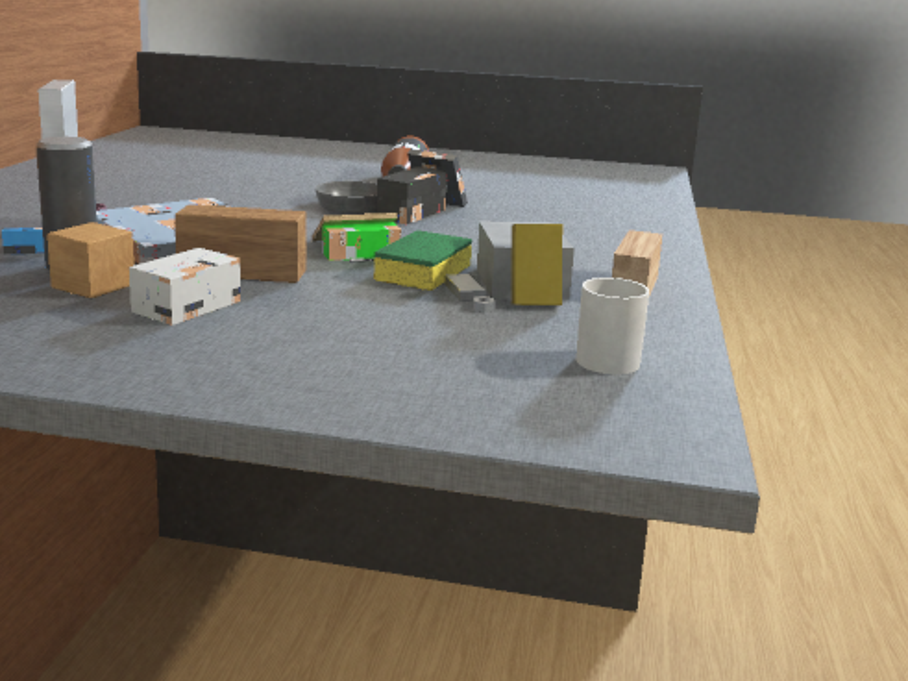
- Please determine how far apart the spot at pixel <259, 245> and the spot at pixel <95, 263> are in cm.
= 16.0
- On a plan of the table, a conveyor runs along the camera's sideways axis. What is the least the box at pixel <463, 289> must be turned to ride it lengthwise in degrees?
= 73
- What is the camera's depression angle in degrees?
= 21
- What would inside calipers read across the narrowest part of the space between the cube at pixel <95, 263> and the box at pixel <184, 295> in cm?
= 5.7
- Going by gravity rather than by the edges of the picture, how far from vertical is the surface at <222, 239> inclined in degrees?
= 0
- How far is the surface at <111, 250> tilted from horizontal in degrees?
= 90
